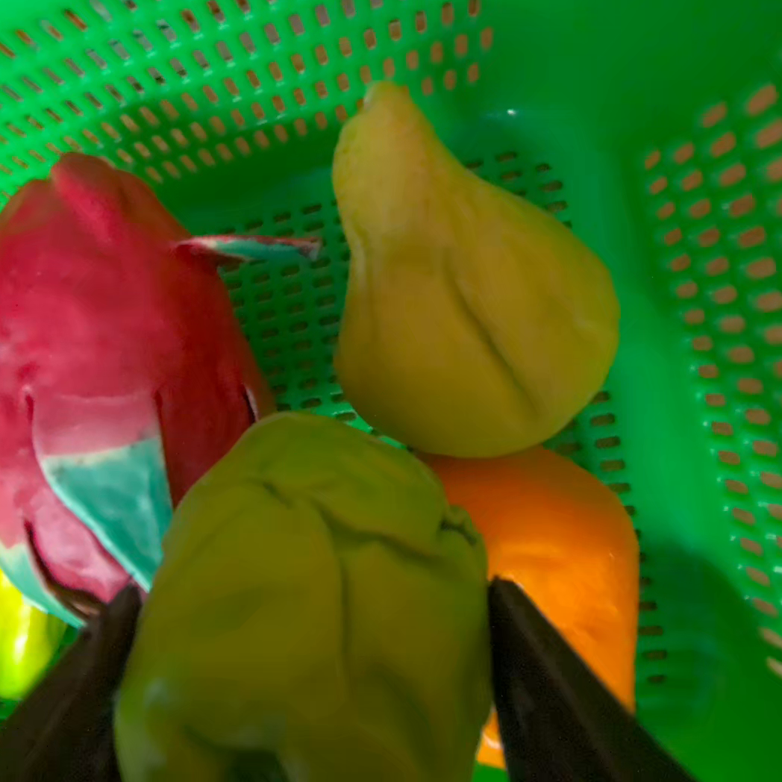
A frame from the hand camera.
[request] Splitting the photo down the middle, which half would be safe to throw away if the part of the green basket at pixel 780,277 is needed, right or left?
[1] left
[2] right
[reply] [1]
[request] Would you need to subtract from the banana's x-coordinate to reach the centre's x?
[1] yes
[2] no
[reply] [2]
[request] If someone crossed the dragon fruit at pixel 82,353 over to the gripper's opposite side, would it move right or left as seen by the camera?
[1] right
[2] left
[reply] [1]
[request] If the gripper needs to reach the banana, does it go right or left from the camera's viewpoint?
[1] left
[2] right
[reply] [1]
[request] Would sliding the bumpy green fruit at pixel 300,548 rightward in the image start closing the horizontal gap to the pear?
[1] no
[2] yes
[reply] [2]
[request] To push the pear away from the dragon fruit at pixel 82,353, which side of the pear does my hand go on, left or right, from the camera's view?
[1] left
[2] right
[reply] [1]
